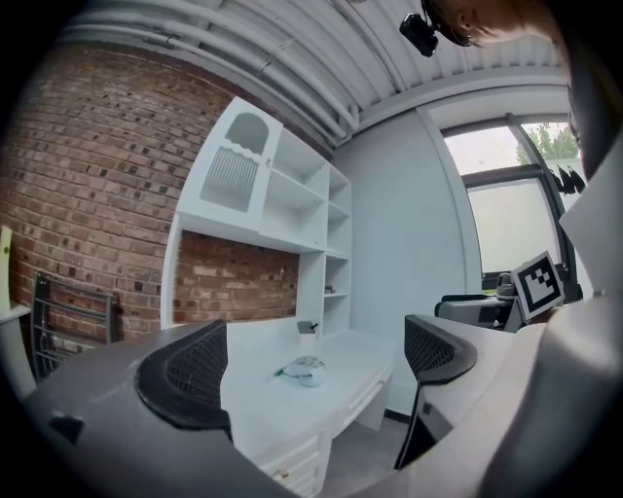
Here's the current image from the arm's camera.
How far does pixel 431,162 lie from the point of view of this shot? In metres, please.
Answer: 0.857
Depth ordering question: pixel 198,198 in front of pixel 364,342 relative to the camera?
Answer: Yes
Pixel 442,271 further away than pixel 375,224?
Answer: No
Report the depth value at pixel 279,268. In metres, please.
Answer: 0.964
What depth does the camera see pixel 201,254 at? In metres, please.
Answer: 0.633
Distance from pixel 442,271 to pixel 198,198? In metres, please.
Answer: 1.230
